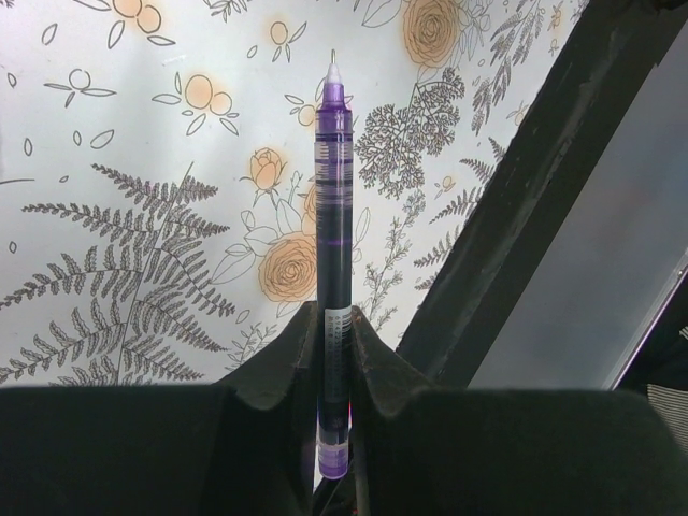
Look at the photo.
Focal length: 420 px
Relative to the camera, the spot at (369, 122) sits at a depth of 9 inches.
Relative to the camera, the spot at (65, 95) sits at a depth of 6 inches.
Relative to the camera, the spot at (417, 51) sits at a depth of 9 inches.
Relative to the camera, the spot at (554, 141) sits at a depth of 13 inches.
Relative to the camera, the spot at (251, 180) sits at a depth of 8 inches.
